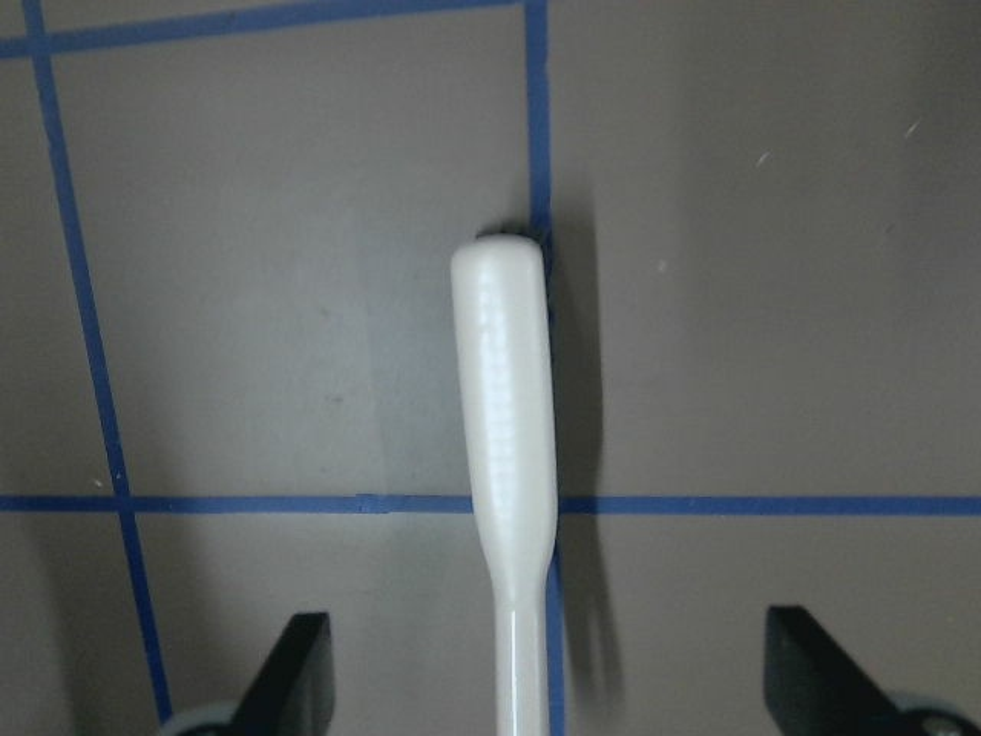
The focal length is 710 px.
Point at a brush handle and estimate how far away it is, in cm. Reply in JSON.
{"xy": [498, 276], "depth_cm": 28.1}
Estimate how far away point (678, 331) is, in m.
0.336
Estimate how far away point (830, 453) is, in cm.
34.2
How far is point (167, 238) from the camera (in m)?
0.357
